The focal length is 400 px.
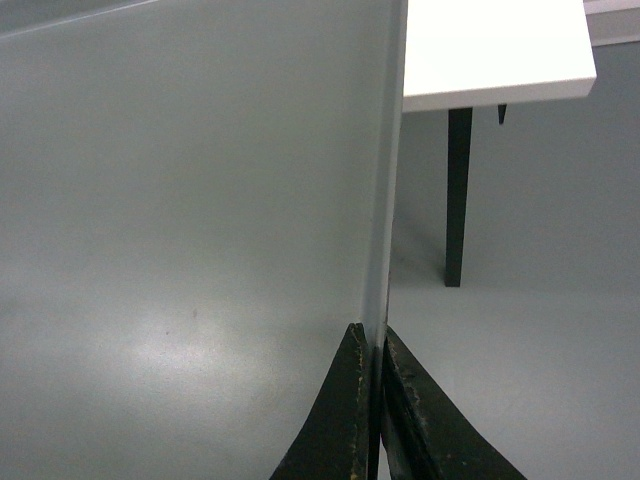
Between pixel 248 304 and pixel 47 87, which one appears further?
pixel 47 87

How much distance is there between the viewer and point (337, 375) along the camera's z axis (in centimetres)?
7.9

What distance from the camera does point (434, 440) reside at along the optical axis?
0.064 metres

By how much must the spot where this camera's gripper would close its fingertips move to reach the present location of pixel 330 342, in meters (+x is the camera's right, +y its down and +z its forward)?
(-0.008, 0.003, 0.008)

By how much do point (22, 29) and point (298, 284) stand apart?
0.779 feet

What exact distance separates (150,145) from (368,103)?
0.296 ft

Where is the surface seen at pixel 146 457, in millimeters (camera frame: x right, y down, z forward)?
(-50, 59, 111)

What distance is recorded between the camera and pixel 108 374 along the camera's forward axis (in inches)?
4.86

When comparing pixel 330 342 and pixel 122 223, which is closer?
pixel 330 342

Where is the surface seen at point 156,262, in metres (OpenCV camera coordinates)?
(-0.058, 0.005, 0.136)

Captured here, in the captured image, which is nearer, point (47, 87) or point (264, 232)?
point (264, 232)

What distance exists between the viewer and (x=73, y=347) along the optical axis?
132mm

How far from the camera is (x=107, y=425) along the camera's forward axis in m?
0.117

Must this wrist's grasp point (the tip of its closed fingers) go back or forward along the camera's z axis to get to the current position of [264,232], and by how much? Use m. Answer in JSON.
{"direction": "forward", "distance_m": 0.028}

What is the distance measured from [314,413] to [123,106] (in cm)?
16.8

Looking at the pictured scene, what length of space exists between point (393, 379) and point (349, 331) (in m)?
0.017

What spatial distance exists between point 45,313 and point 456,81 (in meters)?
0.332

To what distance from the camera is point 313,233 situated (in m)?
0.124

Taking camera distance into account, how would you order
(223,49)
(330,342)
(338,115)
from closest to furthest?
(330,342) → (338,115) → (223,49)

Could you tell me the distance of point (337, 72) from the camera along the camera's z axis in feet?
0.492

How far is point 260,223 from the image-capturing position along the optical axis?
131 millimetres

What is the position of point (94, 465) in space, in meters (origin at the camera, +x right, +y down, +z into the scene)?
(-0.067, 0.063, 0.115)

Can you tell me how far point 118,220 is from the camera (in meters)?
0.150

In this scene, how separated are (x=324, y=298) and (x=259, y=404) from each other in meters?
0.034

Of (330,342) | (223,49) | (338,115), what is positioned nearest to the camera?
(330,342)

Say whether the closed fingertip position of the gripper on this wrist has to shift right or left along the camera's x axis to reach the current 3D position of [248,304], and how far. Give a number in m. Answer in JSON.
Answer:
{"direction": "left", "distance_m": 0.033}

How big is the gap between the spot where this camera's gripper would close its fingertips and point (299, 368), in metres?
0.021
